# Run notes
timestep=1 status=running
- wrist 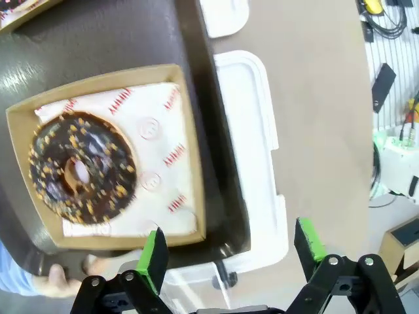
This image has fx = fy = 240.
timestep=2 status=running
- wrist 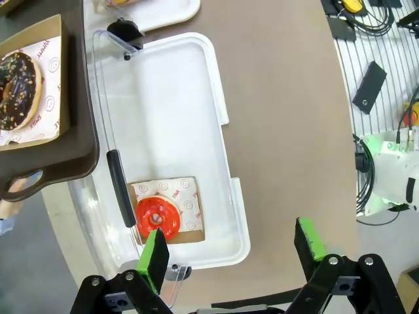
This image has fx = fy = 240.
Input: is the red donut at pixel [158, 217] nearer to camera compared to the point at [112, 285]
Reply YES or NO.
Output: NO
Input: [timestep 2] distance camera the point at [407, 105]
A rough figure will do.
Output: The scene depth at the point at [407, 105] is 520 mm.
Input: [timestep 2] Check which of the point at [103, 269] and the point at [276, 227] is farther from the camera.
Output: Between the point at [103, 269] and the point at [276, 227], the greater distance from the camera belongs to the point at [276, 227].
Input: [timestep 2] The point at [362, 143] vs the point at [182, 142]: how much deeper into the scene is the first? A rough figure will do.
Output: The extra depth of the point at [362, 143] over the point at [182, 142] is 106 mm.
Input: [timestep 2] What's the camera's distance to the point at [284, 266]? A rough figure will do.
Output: The distance from the camera to the point at [284, 266] comes out to 472 mm.
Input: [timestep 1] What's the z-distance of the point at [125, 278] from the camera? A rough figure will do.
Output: The depth of the point at [125, 278] is 97 mm.
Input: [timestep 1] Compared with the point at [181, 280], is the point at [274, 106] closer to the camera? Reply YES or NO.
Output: YES
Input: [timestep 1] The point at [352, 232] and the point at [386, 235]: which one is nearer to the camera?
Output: When the point at [352, 232] and the point at [386, 235] are compared by distance to the camera, the closer is the point at [352, 232].
